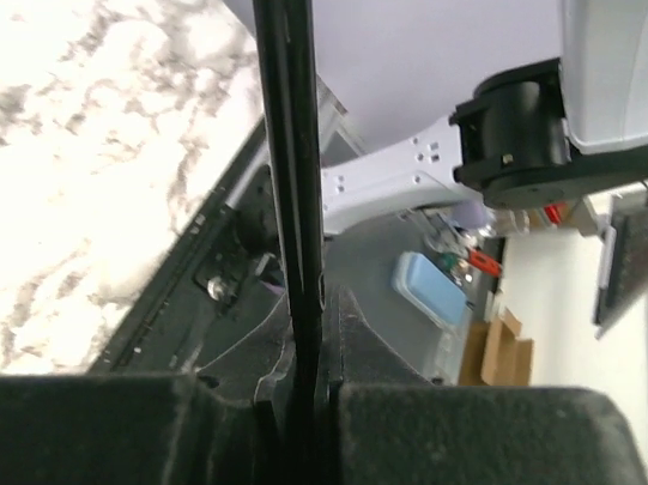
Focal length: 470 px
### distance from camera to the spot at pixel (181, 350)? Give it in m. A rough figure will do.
0.53 m

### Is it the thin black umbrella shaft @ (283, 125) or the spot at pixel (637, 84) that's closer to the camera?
The thin black umbrella shaft @ (283, 125)

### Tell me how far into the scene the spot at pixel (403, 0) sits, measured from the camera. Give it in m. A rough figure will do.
0.61 m

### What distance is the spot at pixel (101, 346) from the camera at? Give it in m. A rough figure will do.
0.47 m

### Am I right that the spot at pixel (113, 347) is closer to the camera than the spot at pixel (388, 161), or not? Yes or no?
No

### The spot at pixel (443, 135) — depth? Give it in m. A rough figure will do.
0.37 m

